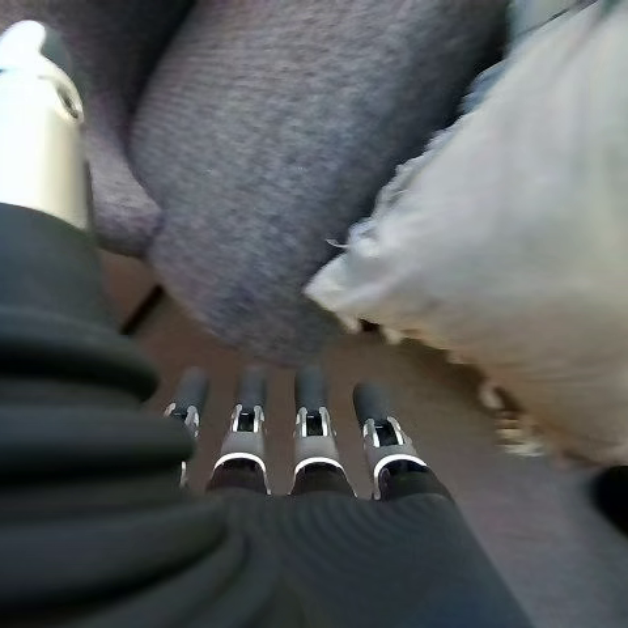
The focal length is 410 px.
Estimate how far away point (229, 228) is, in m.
0.393
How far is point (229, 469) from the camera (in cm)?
10.9
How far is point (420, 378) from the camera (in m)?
0.640
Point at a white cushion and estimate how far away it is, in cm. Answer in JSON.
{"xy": [584, 249], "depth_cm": 29.6}
